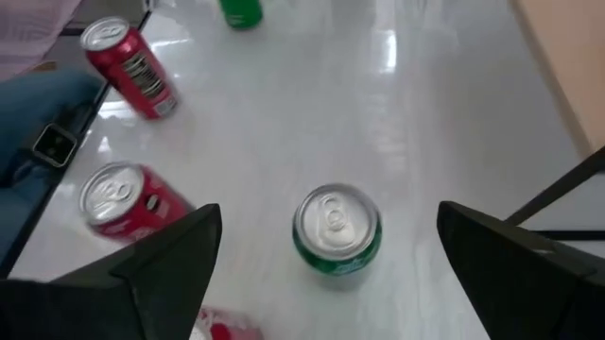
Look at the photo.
**Suppose the green can at (337, 228) was accidentally set down in the red can at (120, 56)'s spot. To return it, should it go left or right in this view?**
Right

**After a horizontal flip of the picture, which one should I tell a viewer is the leftmost, the green can at (337, 228) or the red-sided can at (221, 325)?**
The green can

**In a camera frame with z pointing forward, is the z-offset from the red can at (120, 56) to the red-sided can at (221, 325) negative or positive?**
Negative

**Which of the red can at (120, 56) or the green can at (337, 228) sits with a smaller gap to the image's lower border?**
The green can

**In a mirror-image copy of this picture, where would the red-sided can at (221, 325) be relative to the red can at (120, 56): left or right?**
Left

**Suppose a depth-based mist overlay is applied to the picture. Which of the red-sided can at (221, 325) or the red can at (120, 56) would be hidden more by the mist?**
The red can

